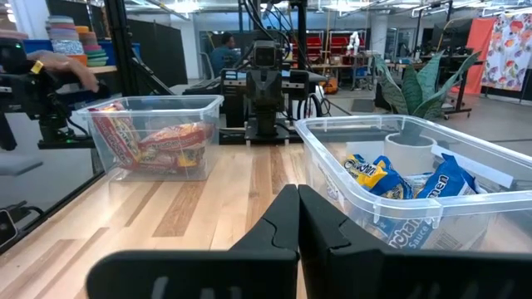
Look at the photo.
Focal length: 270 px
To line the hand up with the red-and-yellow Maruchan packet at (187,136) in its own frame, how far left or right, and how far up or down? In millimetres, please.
The gripper should go 165 millimetres to the left and 95 millimetres down.
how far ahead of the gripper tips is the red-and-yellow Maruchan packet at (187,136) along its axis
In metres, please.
Approx. 0.390 metres.
